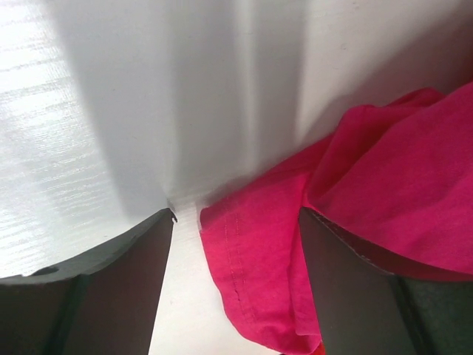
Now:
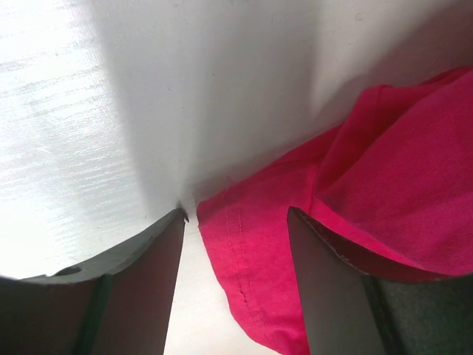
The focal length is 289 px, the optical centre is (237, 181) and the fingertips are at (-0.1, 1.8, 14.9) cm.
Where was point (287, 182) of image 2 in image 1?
[280, 189]
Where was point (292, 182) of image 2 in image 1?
[284, 190]
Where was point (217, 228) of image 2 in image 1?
[216, 233]
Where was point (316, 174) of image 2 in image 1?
[307, 183]
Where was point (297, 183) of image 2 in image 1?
[289, 191]
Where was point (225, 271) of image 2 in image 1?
[220, 273]
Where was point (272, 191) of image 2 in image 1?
[266, 198]
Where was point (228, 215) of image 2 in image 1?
[226, 220]
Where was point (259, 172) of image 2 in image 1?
[254, 181]
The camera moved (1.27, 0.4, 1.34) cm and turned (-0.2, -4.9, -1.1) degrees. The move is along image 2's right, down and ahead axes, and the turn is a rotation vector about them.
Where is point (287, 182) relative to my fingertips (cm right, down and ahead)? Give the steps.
Match in image 1: (280, 189)
Lens distortion: small
With the camera's turn undone = (280, 189) rotated by (0.2, 4.9, 1.1) degrees = (305, 189)
Parallax in x = 305 - 287 = 18 px
Pixels from centre = 305 - 237 = 68 px
Depth = (focal length · move right - pixels from centre · move ahead) / parallax = (289 · 1.27 - 68 · 1.34) / 18 = (367.03 - 91.12) / 18 = 275.91 / 18 = 15.3 cm
Right of the camera = (x - centre x) · depth / focal length = (287 - 237) · 15.3 / 289 = 2.6 cm
Down from the camera = (y - centre y) · depth / focal length = (182 - 181) · 15.3 / 289 = 0.1 cm
Offset = (right, down, depth) - fingertips = (2.6, 0.1, 15.3) - (-0.1, 1.8, 14.9) = (2.7, -1.7, 0.4) cm
Would the fingertips close on that exact spot? no
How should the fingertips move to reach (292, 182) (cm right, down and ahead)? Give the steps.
Match in image 1: (284, 190)
Lens distortion: small
With the camera's turn undone = (284, 190) rotated by (0.2, 4.9, 1.1) degrees = (310, 190)
Parallax in x = 310 - 292 = 18 px
Pixels from centre = 310 - 237 = 73 px
Depth = (focal length · move right - pixels from centre · move ahead) / parallax = (289 · 1.27 - 73 · 1.34) / 18 = (367.03 - 97.82) / 18 = 269.21 / 18 = 15.0 cm
Right of the camera = (x - centre x) · depth / focal length = (292 - 237) · 15.0 / 289 = 2.9 cm
Down from the camera = (y - centre y) · depth / focal length = (182 - 181) · 15.0 / 289 = 0.1 cm
Offset = (right, down, depth) - fingertips = (2.9, 0.1, 15.0) - (-0.1, 1.8, 14.9) = (3.0, -1.7, 0.1) cm
Would the fingertips close on that exact spot? maybe
